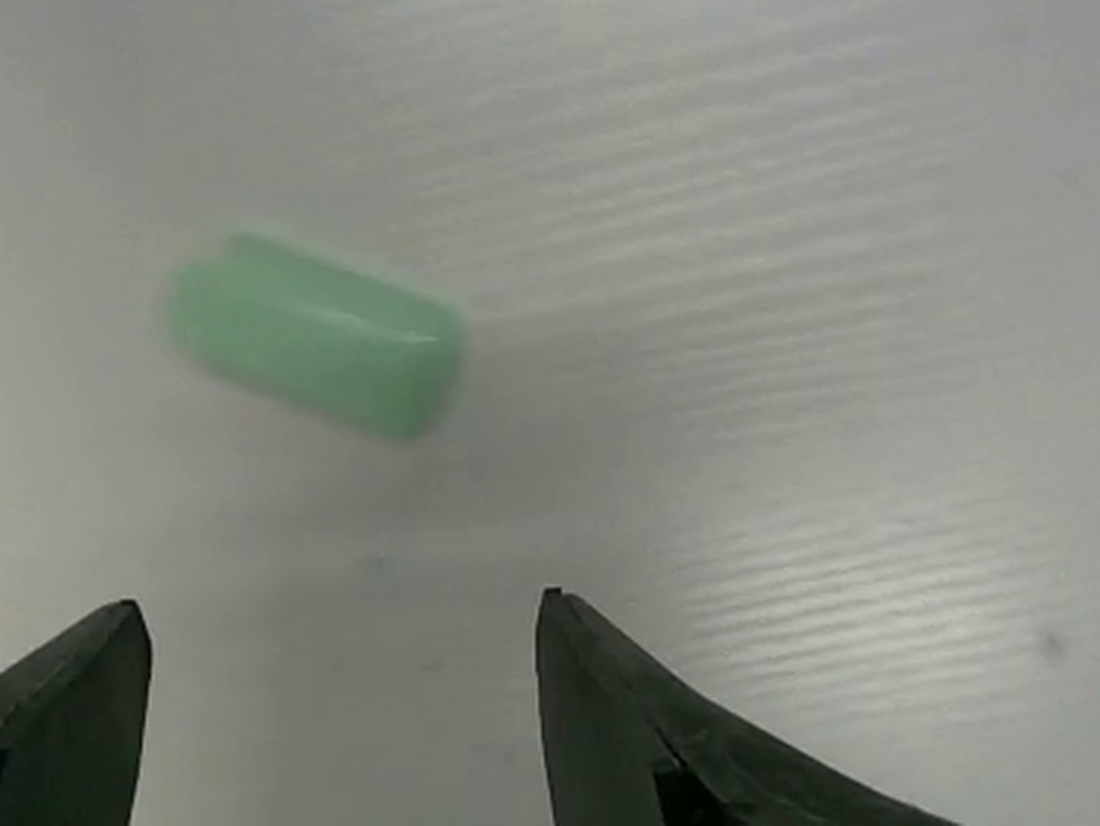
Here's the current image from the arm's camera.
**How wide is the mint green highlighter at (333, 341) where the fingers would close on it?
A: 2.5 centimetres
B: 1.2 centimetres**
A

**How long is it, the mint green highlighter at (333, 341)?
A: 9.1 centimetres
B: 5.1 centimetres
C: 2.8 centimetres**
B

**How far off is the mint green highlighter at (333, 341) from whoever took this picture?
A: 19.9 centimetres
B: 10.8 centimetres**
A

